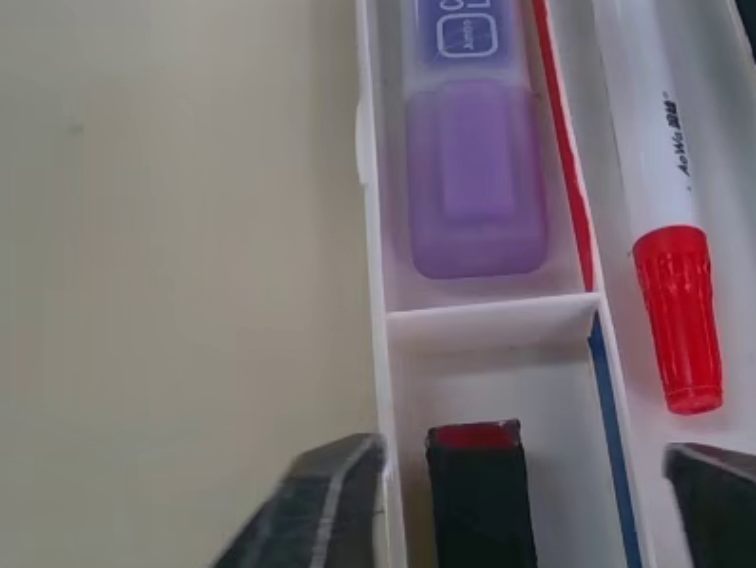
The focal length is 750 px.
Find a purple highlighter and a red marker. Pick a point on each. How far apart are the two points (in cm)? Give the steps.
Purple highlighter: at (473, 113), depth ≈ 13.9 cm
Red marker: at (646, 133), depth ≈ 14.1 cm
Offset across the image ≈ 3.3 cm
Depth offset = 14.1 - 13.9 = 0.2 cm
Total distance = √(offset across the image² + depth offset²) = √(3.3² + 0.2²) = 3.3 cm
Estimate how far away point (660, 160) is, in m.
0.14
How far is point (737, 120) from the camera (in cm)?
15.1
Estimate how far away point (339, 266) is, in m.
0.14
